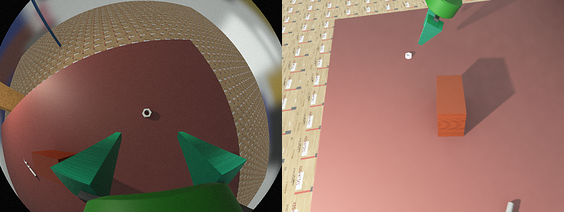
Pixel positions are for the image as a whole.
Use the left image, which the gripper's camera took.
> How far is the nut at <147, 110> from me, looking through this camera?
19.0 cm.
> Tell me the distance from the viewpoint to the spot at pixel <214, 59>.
131.8 cm.
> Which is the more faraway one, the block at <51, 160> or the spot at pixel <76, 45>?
The spot at pixel <76, 45>.
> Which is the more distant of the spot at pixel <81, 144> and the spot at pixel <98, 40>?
The spot at pixel <98, 40>.
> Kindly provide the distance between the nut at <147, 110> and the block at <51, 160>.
21.2 cm.
